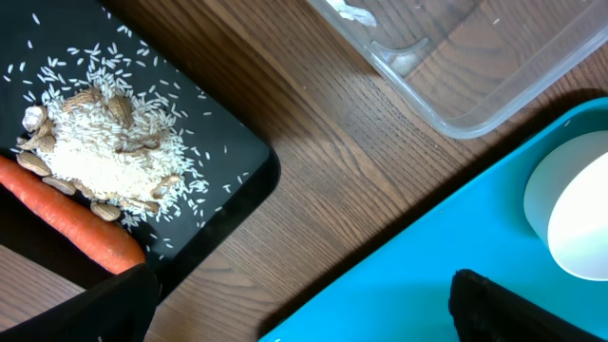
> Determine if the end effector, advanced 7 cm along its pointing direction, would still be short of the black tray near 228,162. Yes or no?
yes
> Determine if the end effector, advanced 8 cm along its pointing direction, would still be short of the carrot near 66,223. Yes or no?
yes
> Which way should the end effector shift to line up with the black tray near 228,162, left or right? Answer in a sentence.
With respect to the fingers, the black tray near 228,162 is located on the left.
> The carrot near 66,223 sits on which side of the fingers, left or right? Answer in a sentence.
Aligning the TCP with the carrot near 66,223 requires a shift to the left.
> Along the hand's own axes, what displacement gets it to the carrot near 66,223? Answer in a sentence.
It's 18.3 cm to the left, 6.7 cm down and 12.1 cm forward.
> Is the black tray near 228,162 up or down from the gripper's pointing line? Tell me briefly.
Shift down.
